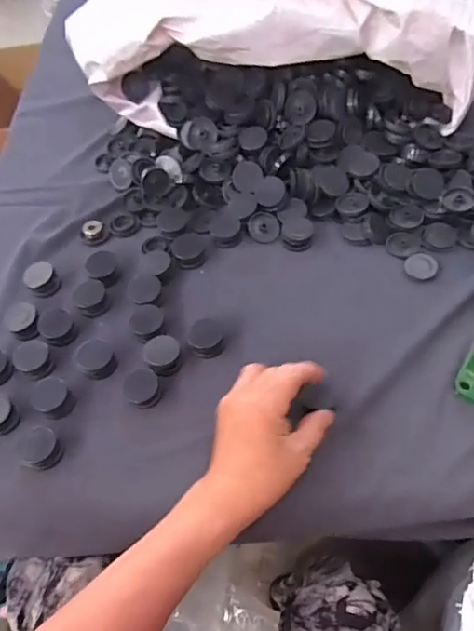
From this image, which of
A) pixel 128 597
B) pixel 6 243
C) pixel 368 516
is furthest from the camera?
pixel 6 243

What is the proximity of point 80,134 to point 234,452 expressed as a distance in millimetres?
652

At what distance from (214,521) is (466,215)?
41.6 cm

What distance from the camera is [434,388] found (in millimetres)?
460

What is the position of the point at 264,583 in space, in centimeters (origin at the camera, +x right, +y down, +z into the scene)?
(4.4, 43.1, 80.5)

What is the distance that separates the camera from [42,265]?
57.6 cm

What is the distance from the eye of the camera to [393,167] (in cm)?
57.8

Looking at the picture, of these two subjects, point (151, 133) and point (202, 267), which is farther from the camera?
point (151, 133)

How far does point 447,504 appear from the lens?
40.4 centimetres

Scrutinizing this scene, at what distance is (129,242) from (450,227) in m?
0.346

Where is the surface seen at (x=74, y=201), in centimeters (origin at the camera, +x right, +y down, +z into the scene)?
(-19.1, -13.0, 65.0)

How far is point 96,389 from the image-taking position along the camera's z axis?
0.492 meters

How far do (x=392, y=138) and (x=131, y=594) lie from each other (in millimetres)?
531

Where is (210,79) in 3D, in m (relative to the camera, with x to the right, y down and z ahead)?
(-0.029, -0.274, 0.662)

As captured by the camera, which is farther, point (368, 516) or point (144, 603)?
point (368, 516)

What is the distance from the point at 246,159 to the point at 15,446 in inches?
15.27

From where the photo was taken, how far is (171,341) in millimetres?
502

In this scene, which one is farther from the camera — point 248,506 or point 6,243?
point 6,243

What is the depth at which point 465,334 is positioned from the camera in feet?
1.596

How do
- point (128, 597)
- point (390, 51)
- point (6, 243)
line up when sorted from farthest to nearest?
point (6, 243)
point (390, 51)
point (128, 597)

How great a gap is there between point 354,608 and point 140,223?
1.496ft

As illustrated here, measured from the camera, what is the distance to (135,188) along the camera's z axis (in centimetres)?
63.4

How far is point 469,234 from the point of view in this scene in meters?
0.553
